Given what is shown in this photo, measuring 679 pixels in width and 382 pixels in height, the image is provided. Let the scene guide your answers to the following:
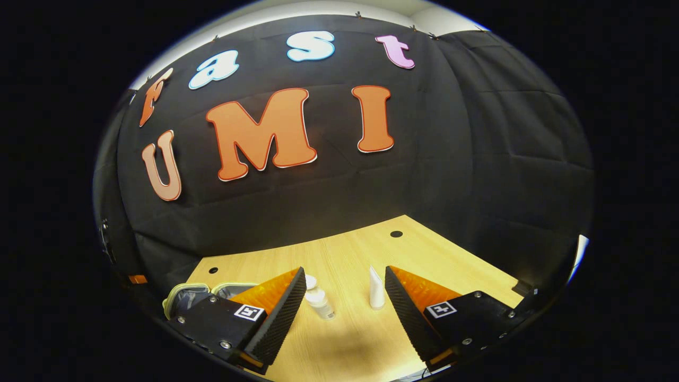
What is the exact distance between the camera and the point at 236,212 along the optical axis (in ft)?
1.848

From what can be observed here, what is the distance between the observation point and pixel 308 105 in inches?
19.51

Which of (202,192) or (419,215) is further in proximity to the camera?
(419,215)

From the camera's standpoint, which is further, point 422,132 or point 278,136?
point 422,132

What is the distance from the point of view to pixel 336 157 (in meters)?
0.601

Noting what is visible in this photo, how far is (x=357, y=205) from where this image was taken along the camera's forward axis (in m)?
0.715

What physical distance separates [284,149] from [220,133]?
0.246m

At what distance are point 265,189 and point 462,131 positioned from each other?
0.903 meters

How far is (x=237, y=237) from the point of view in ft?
1.974

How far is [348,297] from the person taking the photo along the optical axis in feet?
1.318

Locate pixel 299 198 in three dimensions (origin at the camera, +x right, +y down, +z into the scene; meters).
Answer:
(-0.152, 0.011, 0.622)

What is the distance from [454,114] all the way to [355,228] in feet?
2.591

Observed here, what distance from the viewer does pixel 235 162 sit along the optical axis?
0.494 metres

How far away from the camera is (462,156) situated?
0.640 meters

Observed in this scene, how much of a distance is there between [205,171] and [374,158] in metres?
0.647

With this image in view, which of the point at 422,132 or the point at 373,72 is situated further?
the point at 422,132

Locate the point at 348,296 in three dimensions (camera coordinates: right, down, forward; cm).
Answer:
(2.3, 32.5, 40.6)

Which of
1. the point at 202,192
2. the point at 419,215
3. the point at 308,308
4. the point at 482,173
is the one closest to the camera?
the point at 308,308

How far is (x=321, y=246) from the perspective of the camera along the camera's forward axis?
0.682m

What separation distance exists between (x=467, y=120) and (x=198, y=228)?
133.1cm

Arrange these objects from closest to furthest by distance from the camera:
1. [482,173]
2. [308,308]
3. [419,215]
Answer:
1. [308,308]
2. [482,173]
3. [419,215]

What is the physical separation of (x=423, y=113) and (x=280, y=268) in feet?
3.162

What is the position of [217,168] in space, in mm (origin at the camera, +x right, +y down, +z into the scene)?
(-429, -106, 480)
